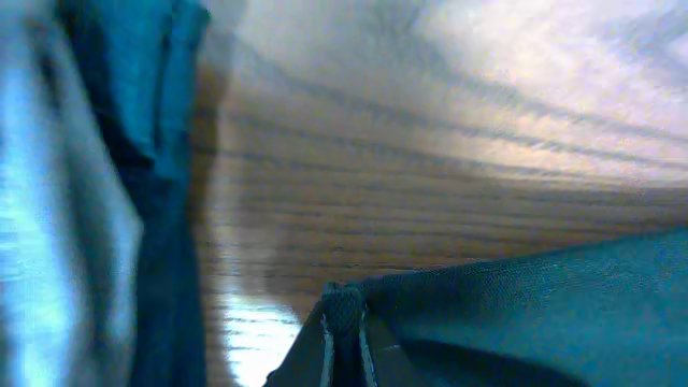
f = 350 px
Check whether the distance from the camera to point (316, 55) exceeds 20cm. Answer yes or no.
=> no
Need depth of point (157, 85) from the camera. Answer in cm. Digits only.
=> 9.7
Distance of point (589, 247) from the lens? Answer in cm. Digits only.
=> 14.4
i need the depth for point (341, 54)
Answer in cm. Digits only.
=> 14.4
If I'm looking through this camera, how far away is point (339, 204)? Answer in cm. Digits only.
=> 14.1
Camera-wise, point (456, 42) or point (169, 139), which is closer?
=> point (169, 139)
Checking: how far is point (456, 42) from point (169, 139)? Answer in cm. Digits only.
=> 11.8
